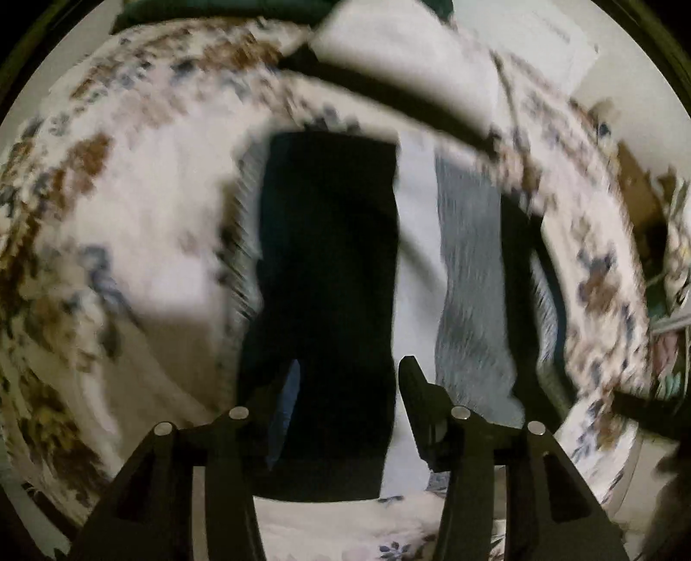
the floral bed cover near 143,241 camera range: 159 millimetres.
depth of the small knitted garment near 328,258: 151 millimetres.
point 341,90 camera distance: 251 millimetres.
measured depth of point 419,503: 152 millimetres.
